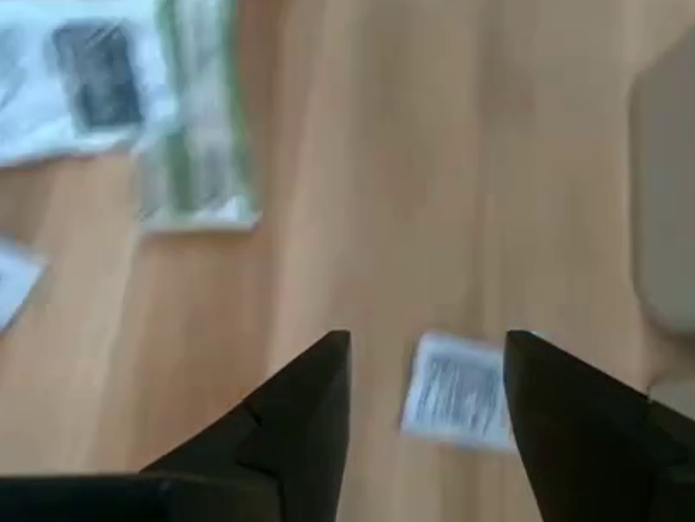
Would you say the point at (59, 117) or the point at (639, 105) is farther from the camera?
the point at (639, 105)
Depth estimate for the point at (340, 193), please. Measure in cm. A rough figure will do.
19 cm
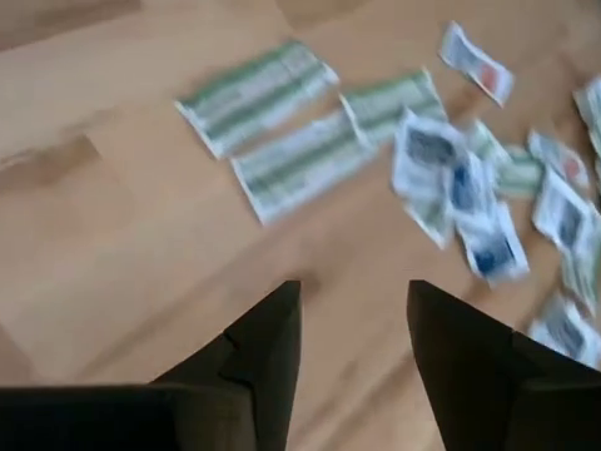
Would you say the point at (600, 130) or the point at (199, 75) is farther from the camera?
the point at (600, 130)
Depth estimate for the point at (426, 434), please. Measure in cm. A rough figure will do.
22 cm
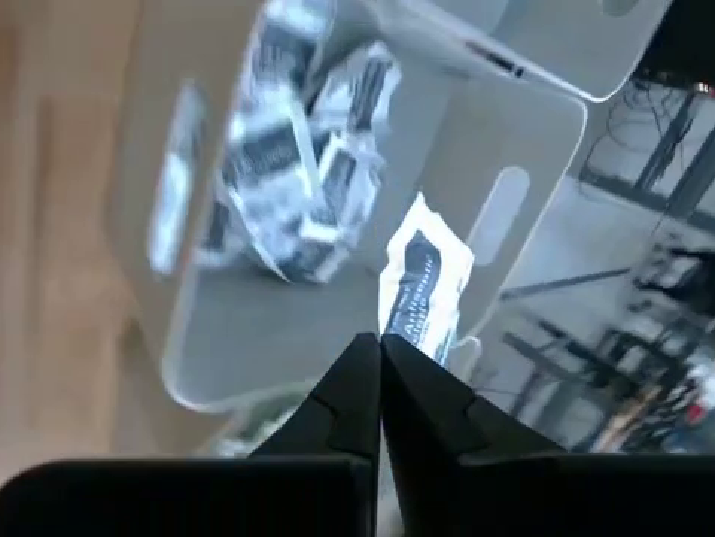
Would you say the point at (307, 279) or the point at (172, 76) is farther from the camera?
the point at (307, 279)
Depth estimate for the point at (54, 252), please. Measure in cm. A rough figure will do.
19 cm
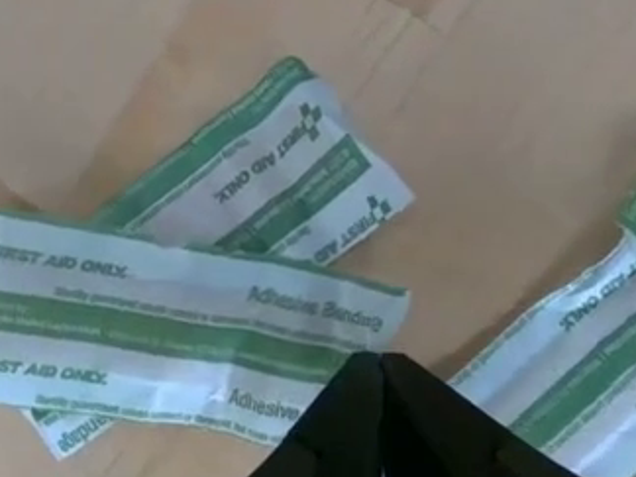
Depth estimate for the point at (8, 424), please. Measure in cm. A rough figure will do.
13 cm
